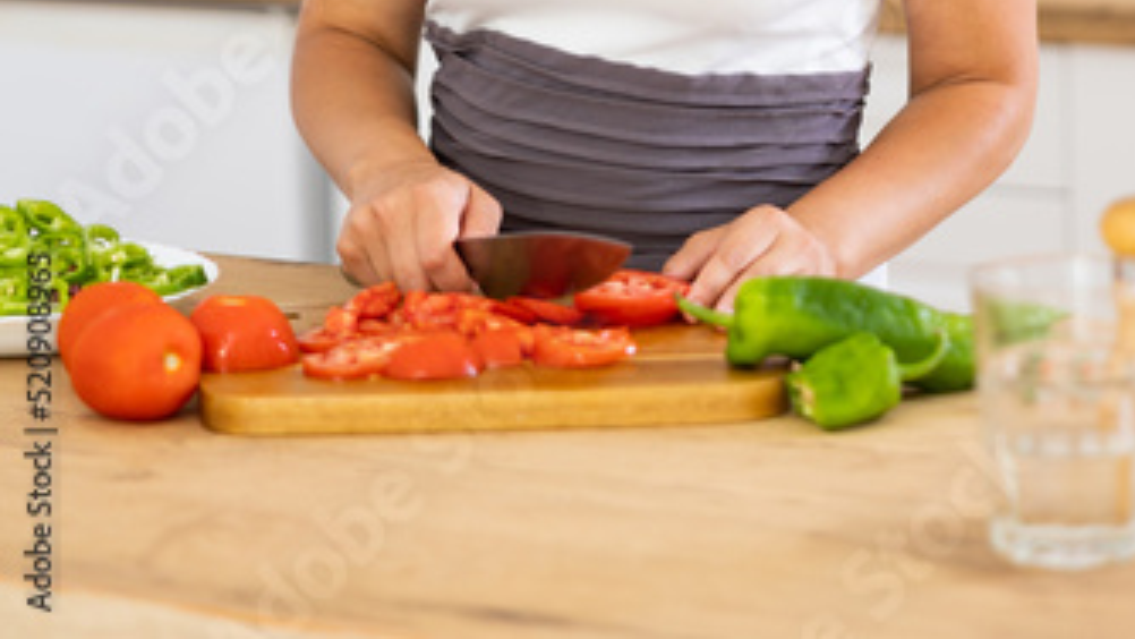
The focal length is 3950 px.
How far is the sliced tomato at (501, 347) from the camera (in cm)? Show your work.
Opposite edges: (469, 345), (529, 345)
Physical size ≈ 2.8 cm
Size in the image = 529 - 469 = 60 px
Distance = focal length × physical size / size in the image = 3950 × 2.8 / 60 = 184.3 cm
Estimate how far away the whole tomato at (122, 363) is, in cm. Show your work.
Opposite edges: (61, 354), (201, 354)
Physical size ≈ 6.6 cm
Size in the image = 201 - 61 = 140 px
Distance = focal length × physical size / size in the image = 3950 × 6.6 / 140 = 186.2 cm
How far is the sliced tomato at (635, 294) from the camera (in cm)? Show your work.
Opposite edges: (572, 303), (682, 315)
Physical size ≈ 5.4 cm
Size in the image = √((682 - 572)² + (315 - 303)²) = 111 px
Distance = focal length × physical size / size in the image = 3950 × 5.4 / 111 = 192.2 cm
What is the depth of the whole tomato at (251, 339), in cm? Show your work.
Opposite edges: (199, 336), (295, 336)
Physical size ≈ 4.6 cm
Size in the image = 295 - 199 = 96 px
Distance = focal length × physical size / size in the image = 3950 × 4.6 / 96 = 189.3 cm
